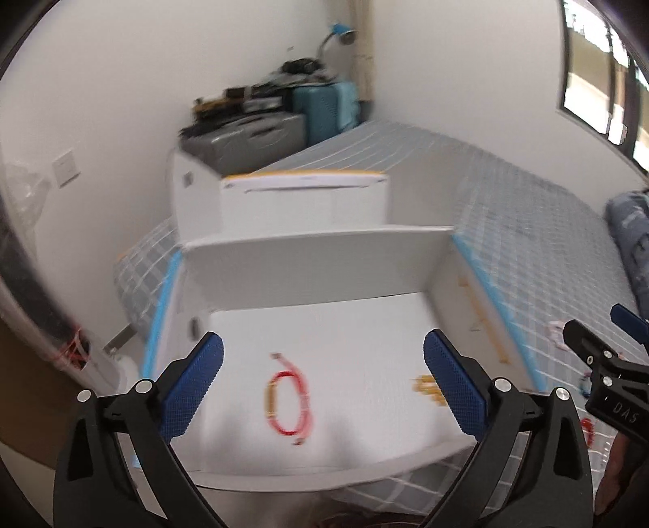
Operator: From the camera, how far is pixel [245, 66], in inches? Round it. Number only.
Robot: 30
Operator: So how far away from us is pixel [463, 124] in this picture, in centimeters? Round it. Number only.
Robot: 94
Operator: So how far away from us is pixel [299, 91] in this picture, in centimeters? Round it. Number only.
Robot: 84
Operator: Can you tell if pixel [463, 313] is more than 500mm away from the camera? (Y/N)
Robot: N
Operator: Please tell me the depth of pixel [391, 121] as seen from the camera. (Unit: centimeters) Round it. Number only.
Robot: 112
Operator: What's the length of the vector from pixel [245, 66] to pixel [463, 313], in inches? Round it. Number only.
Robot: 44
